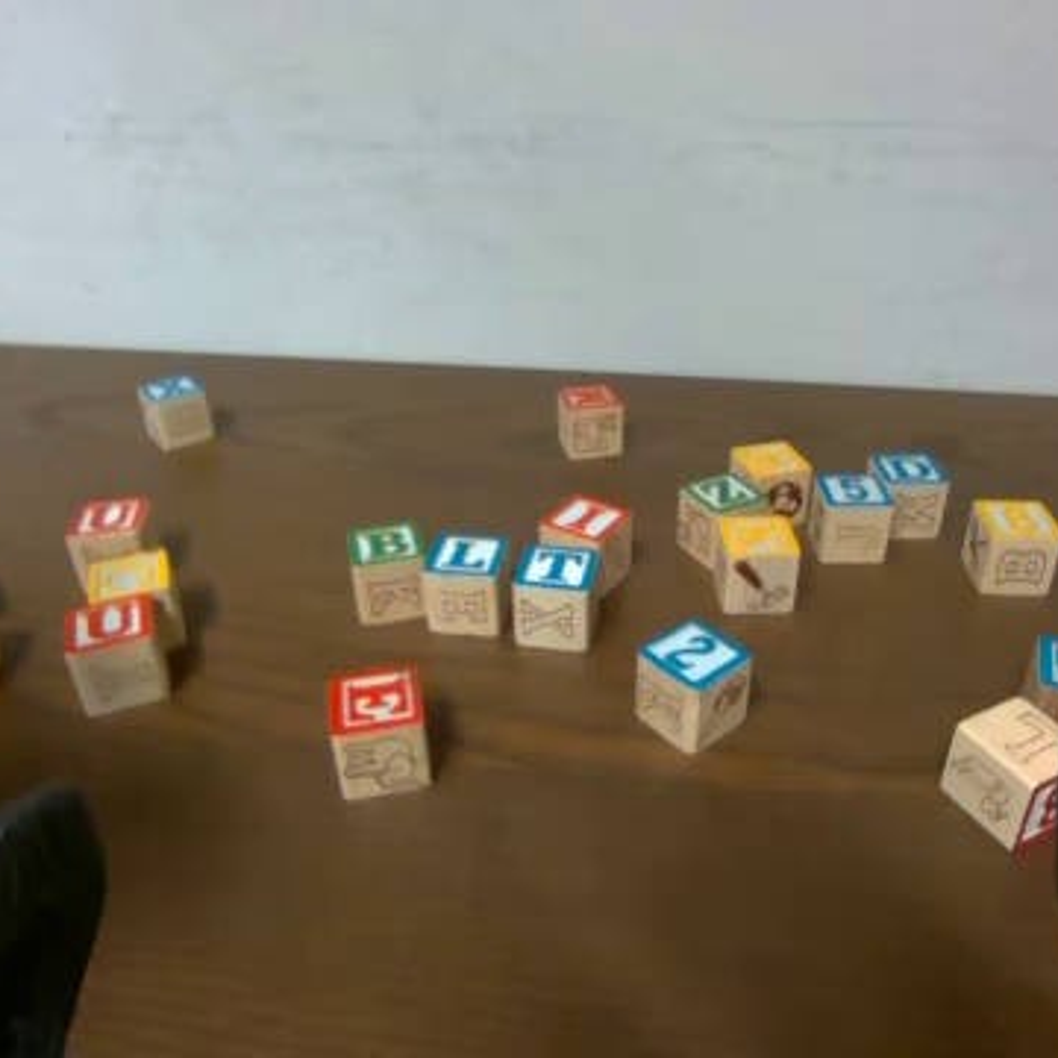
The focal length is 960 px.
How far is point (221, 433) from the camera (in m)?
0.554
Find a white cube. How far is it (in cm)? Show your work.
Location: (1009, 771)
Edges: (993, 839), (1010, 699)
Size in pixels = sqrt((1010 - 993)**2 + (839 - 699)**2) = 141 px
Actual size ~ 4.4 cm
Depth = focal length * actual size / size in pixels = 960 * 4.4 / 141 = 30.0 cm
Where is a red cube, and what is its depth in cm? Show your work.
Location: (377, 730)
Edges: (372, 672), (385, 795)
Size in pixels = sqrt((385 - 372)**2 + (795 - 672)**2) = 124 px
Actual size ~ 4.1 cm
Depth = focal length * actual size / size in pixels = 960 * 4.1 / 124 = 31.7 cm
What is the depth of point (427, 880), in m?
0.289
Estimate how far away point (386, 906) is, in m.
0.281
